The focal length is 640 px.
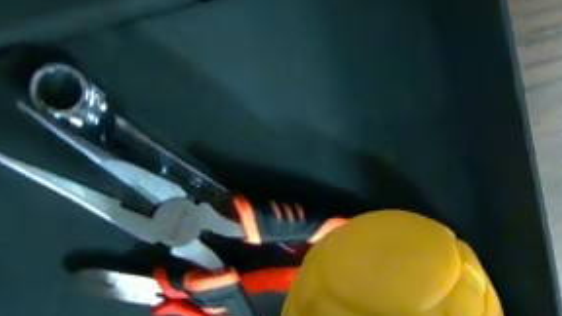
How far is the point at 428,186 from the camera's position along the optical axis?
0.25m

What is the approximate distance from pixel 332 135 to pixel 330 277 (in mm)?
168

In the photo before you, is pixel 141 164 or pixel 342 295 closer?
pixel 342 295

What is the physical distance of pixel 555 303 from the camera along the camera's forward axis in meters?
0.18

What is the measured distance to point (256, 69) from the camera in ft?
0.77

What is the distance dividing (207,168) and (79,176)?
0.148 feet

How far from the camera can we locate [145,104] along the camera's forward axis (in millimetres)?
238

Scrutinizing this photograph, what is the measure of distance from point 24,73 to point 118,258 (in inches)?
2.93

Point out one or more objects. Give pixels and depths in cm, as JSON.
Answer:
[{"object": "steel wrench", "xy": [84, 112], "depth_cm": 23.0}]

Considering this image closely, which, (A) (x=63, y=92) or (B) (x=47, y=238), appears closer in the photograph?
(A) (x=63, y=92)

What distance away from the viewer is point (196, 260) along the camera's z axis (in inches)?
8.72

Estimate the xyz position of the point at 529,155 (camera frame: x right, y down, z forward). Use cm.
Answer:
(6.8, -0.1, 16.4)

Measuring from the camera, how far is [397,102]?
0.24 metres

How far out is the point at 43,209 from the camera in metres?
0.25

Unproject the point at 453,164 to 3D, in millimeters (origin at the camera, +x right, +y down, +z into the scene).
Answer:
(69, 3, 246)

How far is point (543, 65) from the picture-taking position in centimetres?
23.8

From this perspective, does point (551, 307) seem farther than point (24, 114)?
No

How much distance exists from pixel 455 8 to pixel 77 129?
13.4cm
